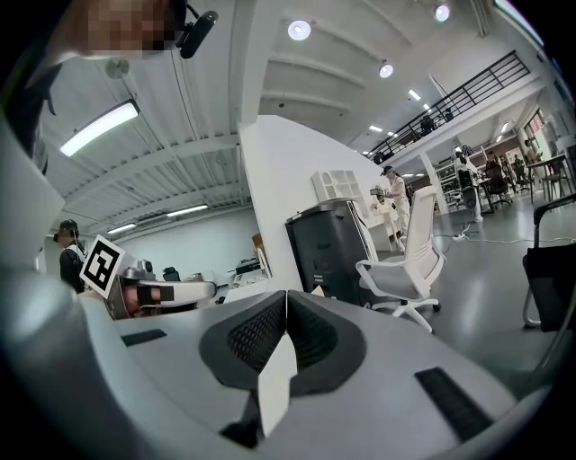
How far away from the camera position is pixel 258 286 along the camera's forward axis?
4.034 ft

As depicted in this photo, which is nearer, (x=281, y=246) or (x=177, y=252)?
(x=281, y=246)

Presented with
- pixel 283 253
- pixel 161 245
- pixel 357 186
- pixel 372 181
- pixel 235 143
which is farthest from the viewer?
pixel 161 245

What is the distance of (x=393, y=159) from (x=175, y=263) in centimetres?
880.9

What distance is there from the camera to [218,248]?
13.778ft

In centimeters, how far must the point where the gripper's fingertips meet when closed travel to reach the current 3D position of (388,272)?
81.8

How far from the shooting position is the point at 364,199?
9.148 ft

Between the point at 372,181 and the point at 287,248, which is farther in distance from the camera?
the point at 372,181

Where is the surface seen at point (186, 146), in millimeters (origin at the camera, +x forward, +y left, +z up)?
(1597, 1531, 1196)

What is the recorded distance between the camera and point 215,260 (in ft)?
13.551

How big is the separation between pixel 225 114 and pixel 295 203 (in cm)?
173.0

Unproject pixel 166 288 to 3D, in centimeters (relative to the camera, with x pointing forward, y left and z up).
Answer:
(12.1, 14.4, -7.4)

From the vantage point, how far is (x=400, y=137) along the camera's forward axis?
3999mm

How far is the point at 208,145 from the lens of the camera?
170.5cm

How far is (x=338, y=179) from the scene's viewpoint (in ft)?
8.262

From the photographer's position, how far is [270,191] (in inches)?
54.42

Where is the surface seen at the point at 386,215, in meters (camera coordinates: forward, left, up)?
(2.611, -2.140, 0.243)

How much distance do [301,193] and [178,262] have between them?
447.0cm

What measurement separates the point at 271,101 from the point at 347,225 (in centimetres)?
538.8

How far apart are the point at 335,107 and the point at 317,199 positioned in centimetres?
536.6

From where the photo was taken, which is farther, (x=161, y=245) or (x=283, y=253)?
(x=161, y=245)

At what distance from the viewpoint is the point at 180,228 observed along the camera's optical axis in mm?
3886

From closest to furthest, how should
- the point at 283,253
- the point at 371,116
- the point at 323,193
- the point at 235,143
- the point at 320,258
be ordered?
the point at 320,258 → the point at 283,253 → the point at 235,143 → the point at 323,193 → the point at 371,116

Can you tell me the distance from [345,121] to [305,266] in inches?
288.63

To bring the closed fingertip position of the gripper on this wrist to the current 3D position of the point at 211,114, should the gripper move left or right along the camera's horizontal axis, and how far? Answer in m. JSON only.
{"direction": "left", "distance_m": 0.998}

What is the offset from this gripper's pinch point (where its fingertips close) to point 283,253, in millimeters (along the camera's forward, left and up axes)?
(1211, 48, -217)

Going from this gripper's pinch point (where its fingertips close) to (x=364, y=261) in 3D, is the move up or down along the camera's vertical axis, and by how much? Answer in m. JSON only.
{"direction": "down", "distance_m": 0.158}
